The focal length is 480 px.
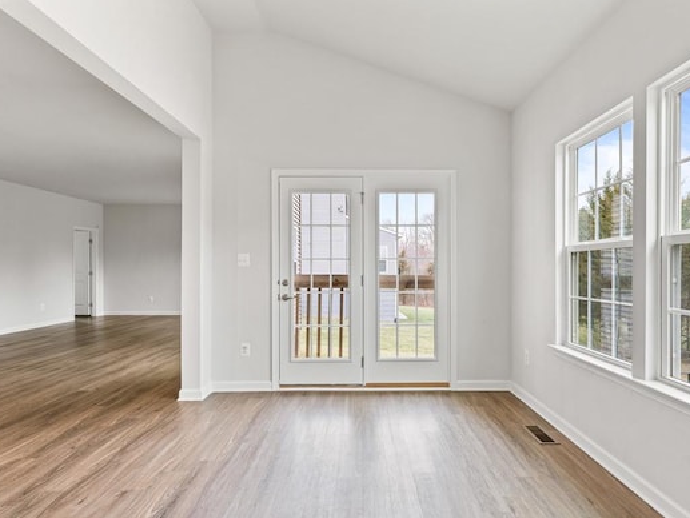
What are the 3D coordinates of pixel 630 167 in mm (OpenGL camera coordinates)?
(1665, 532, -2711)

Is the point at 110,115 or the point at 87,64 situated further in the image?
the point at 110,115

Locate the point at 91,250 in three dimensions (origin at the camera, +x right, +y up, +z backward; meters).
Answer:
(-5.76, 0.19, -11.12)

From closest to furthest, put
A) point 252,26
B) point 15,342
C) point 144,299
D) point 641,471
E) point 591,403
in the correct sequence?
point 641,471
point 591,403
point 252,26
point 15,342
point 144,299

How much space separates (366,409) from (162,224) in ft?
29.5

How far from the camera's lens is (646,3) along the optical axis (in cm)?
237

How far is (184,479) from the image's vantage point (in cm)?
264

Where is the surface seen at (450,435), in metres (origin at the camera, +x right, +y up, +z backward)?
(0.73, -1.22, -3.23)

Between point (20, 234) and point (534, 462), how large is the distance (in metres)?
9.29

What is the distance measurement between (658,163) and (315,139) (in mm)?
2884

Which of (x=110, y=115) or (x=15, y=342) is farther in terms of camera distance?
(x=15, y=342)

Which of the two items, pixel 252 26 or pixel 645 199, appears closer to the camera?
pixel 645 199

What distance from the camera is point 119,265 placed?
1138cm

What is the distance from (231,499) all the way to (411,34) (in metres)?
3.40

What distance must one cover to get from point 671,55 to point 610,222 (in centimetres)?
104

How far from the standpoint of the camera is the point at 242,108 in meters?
4.49

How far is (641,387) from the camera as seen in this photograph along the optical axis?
2.35 meters

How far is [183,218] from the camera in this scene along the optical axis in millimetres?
4292

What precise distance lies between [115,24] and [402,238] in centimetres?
279

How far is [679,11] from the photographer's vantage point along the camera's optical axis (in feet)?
6.99

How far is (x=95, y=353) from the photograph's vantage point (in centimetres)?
653

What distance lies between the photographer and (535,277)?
386 centimetres

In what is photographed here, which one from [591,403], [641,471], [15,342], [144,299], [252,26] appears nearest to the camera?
[641,471]
